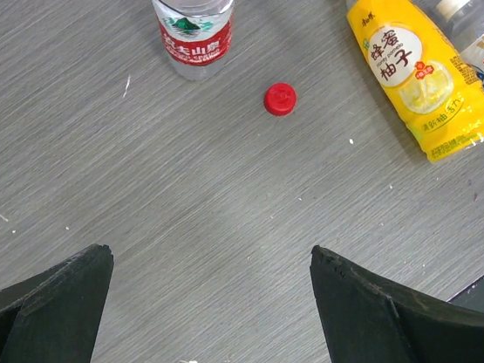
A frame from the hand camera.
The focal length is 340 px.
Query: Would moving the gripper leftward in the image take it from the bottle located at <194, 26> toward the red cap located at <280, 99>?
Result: No
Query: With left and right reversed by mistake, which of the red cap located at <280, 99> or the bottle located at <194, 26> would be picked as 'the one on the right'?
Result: The bottle
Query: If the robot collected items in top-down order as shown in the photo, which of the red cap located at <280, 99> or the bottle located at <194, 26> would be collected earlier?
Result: The bottle
